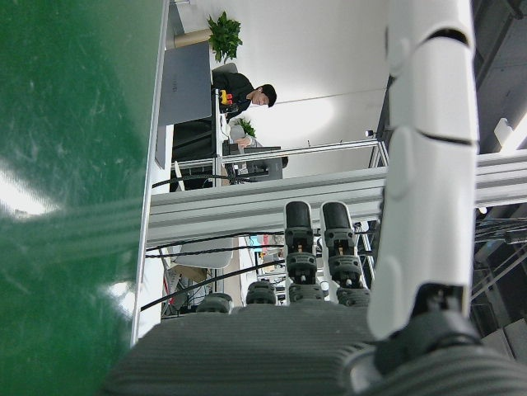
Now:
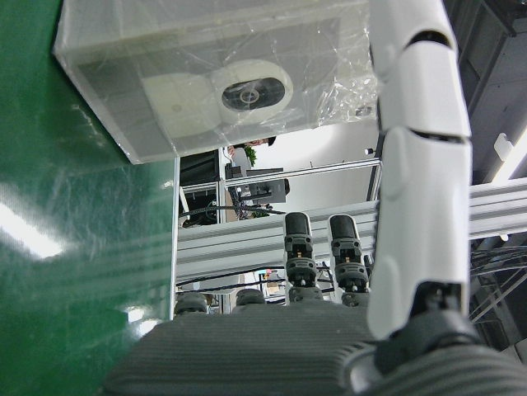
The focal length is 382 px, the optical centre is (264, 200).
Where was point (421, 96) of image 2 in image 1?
moved
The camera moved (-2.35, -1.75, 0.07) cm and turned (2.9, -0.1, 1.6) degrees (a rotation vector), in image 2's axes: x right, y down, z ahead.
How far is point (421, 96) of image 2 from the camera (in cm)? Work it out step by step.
Same point in image 1: it moved, so can't triangulate
Depth ≈ 8.2 cm
